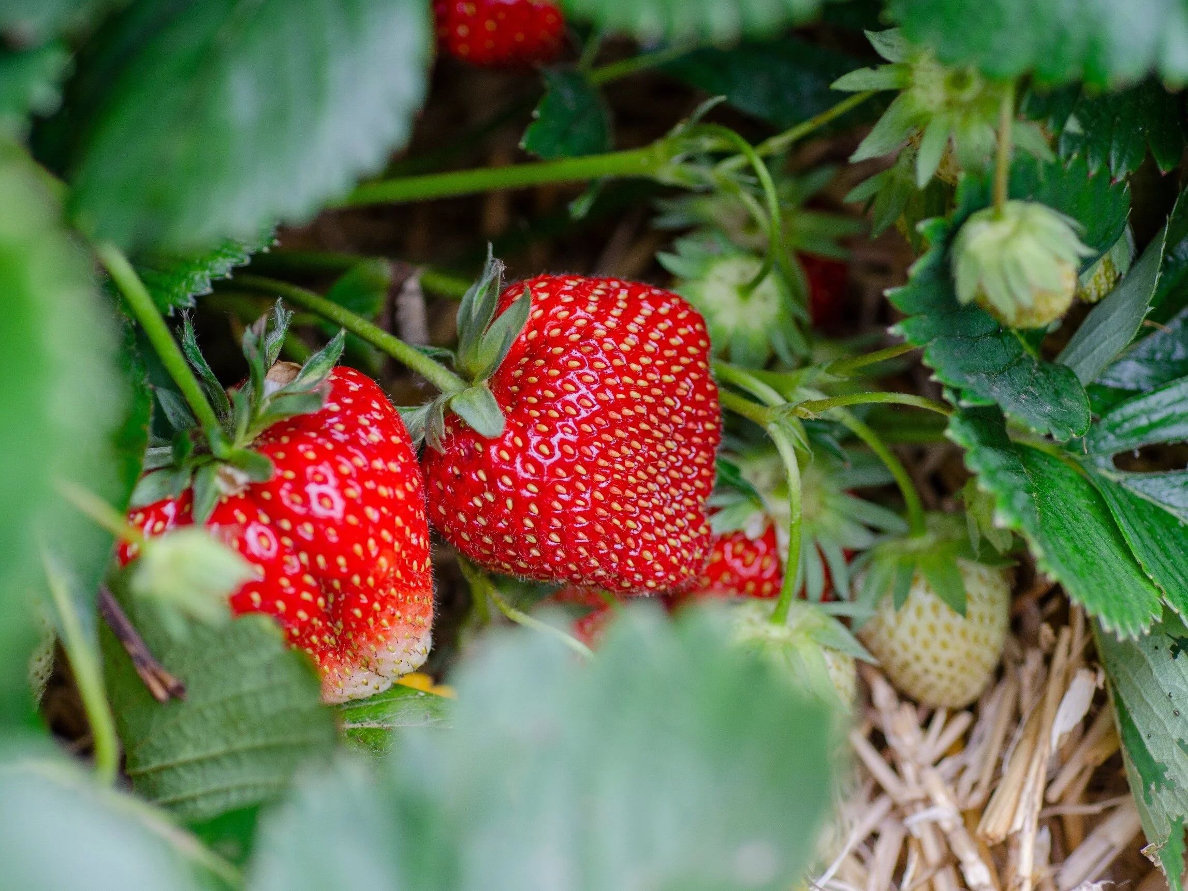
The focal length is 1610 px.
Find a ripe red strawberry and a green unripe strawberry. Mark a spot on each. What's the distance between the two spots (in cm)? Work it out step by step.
Ripe red strawberry: pixel (329, 535), depth: about 19.0 cm
Green unripe strawberry: pixel (1018, 263), depth: about 18.2 cm
Gap in the image plane: about 8.5 cm
Depth gap = 19.0 - 18.2 = 0.8 cm
Distance = sqrt(gap in the image plane^2 + depth gap^2) = sqrt(8.5^2 + 0.8^2) = 8.5 cm
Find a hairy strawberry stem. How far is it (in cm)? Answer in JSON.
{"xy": [574, 165], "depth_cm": 24.4}
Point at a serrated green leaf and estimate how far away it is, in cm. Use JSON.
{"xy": [984, 336], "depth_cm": 20.0}
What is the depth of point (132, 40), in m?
0.173
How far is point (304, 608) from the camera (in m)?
0.193
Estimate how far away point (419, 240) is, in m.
0.316
